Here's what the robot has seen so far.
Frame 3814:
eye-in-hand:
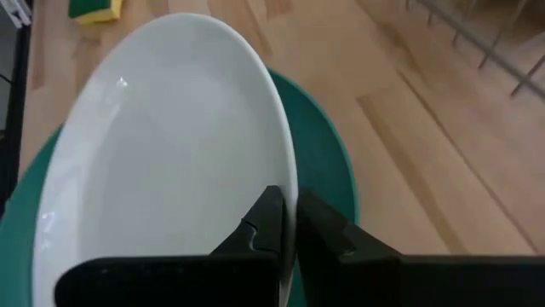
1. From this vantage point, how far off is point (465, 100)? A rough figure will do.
22 centimetres.
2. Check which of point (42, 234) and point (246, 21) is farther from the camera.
Point (246, 21).
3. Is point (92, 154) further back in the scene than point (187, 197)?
Yes.
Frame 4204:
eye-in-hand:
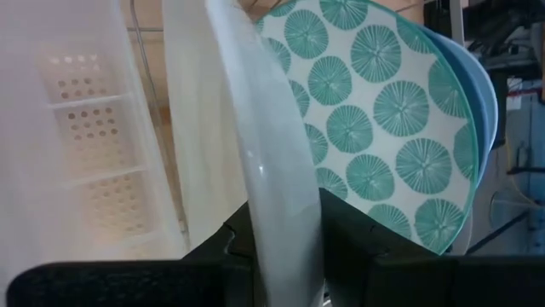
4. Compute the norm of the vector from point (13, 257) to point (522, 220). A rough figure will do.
457 centimetres.
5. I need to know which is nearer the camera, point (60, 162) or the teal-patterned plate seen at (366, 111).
The teal-patterned plate seen at (366, 111).
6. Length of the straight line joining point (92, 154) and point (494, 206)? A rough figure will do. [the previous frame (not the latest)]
28 centimetres.
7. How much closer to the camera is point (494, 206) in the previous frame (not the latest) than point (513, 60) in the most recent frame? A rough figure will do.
163 centimetres.
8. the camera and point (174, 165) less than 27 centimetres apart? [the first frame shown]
Yes.
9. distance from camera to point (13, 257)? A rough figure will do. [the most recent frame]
21 centimetres.
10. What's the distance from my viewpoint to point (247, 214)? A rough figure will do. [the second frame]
8 centimetres.
